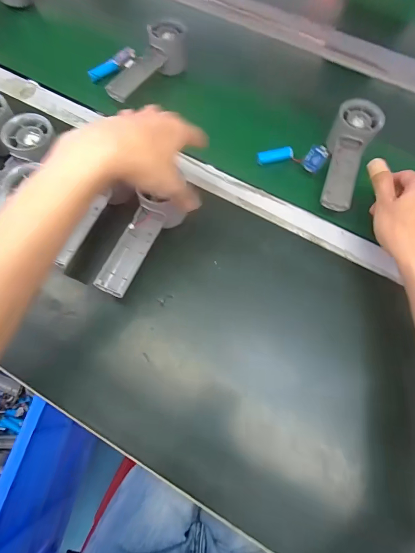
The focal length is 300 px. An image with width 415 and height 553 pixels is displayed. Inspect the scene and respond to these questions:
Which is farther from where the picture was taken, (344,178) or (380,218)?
(344,178)

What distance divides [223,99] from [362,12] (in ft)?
2.51

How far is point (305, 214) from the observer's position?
0.39m

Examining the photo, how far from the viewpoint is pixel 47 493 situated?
19.14 inches

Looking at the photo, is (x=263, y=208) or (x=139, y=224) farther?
(x=263, y=208)

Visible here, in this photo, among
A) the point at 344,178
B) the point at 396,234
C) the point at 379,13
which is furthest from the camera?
the point at 379,13

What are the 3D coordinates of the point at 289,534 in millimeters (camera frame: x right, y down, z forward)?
(113, 356, 419)

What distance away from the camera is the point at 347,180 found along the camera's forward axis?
0.39 metres

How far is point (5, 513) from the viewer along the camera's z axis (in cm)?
38.8

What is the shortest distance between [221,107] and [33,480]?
0.65 m

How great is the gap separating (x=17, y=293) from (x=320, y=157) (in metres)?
0.38

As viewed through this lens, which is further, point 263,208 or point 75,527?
point 75,527

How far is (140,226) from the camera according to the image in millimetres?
355

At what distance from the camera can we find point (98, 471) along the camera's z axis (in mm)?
691

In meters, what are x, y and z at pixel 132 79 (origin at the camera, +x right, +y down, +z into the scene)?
(-0.112, -0.293, 0.451)

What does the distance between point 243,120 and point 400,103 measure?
2.347 feet

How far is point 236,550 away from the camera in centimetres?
37.6

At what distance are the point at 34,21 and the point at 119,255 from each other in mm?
547

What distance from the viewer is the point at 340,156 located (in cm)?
40.9

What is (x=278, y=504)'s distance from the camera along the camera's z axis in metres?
0.44

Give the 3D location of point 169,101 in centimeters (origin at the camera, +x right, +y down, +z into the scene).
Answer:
(-6.2, -28.7, 49.6)

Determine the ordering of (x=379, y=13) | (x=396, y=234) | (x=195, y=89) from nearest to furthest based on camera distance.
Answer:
(x=396, y=234)
(x=195, y=89)
(x=379, y=13)

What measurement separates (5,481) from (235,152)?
1.878 ft
